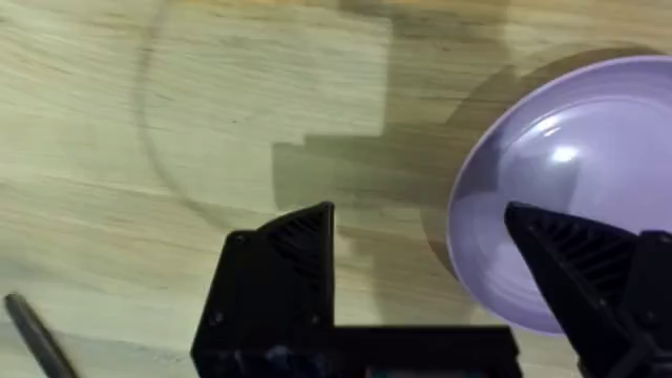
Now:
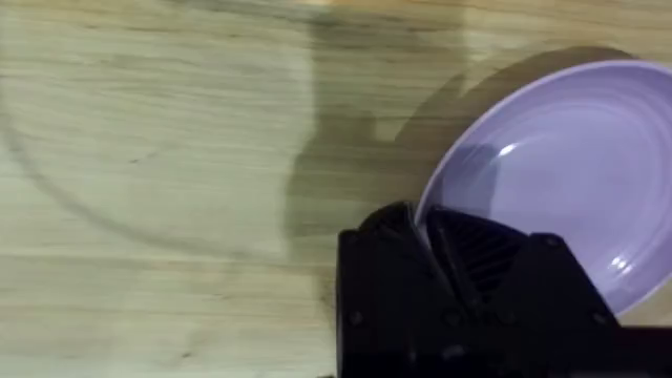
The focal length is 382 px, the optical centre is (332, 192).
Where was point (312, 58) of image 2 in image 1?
[379, 44]
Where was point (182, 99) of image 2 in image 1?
[276, 73]
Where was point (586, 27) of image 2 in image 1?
[622, 25]
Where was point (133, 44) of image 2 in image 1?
[246, 29]
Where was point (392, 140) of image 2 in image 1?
[444, 118]
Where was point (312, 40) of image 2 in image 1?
[380, 30]
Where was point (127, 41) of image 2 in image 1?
[242, 27]
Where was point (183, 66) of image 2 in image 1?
[280, 48]
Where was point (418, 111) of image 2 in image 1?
[466, 94]
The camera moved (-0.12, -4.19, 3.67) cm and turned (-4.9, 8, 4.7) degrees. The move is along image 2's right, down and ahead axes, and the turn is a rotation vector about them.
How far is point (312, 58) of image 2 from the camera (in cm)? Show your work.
Same point in image 1: (379, 44)
Lens distortion: small
Corrected for the turn = (379, 44) rotated by (4.9, -8, -4.7) degrees = (312, 5)
Parallax in y = 5 - 58 = -53 px
Pixels from centre = 5 - 192 = -187 px
Depth = (focal length × move down - pixels from centre × move ahead) / parallax = (382 × (-4.19) - (-187) × 3.67) / (-53) = (-1600.58 - (-686.29)) / (-53) = -914.29 / (-53) = 17.3 cm
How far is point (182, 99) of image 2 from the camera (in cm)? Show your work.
Same point in image 1: (276, 73)
Lens distortion: small
Corrected for the turn = (276, 73) rotated by (4.9, -8, -4.7) degrees = (206, 39)
Parallax in y = 39 - 99 = -60 px
Pixels from centre = 39 - 192 = -153 px
Depth = (focal length × move down - pixels from centre × move ahead) / parallax = (382 × (-4.19) - (-153) × 3.67) / (-60) = (-1600.58 - (-561.51)) / (-60) = -1039.07 / (-60) = 17.3 cm
